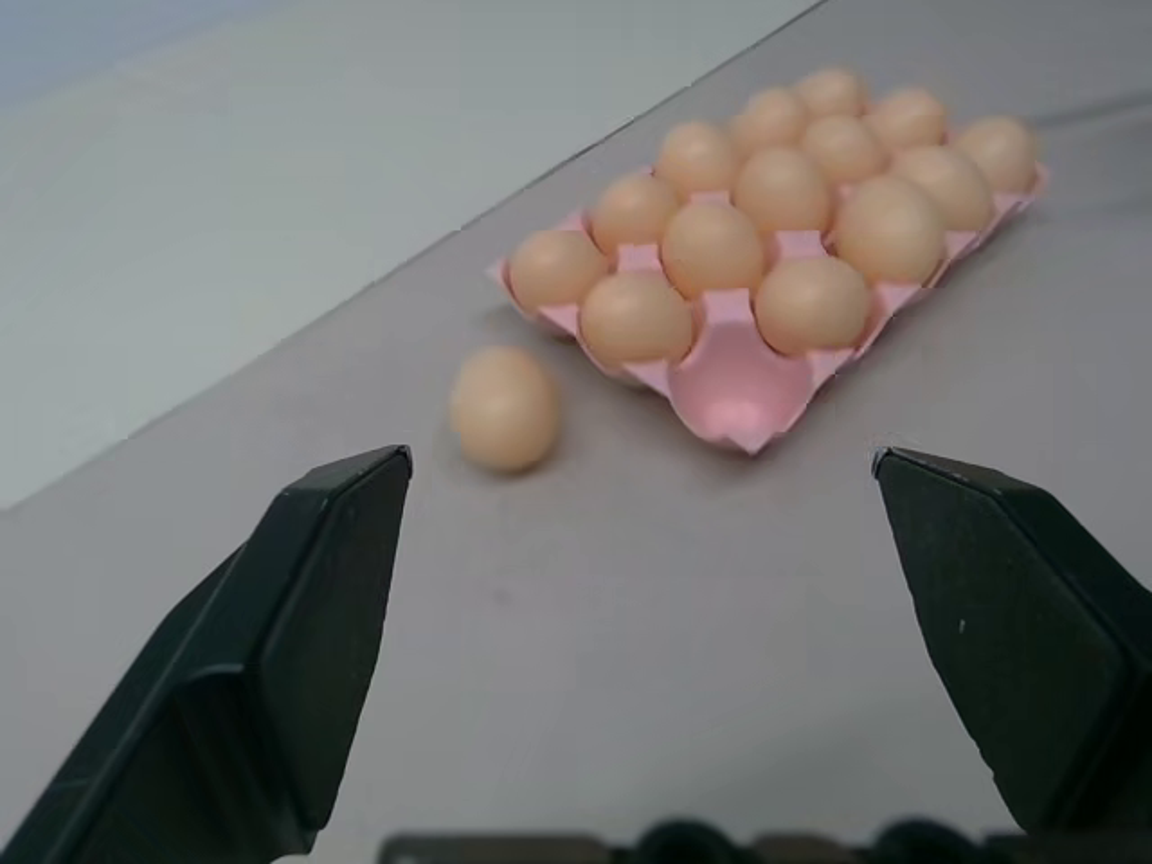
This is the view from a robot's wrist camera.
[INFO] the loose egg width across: 4 cm
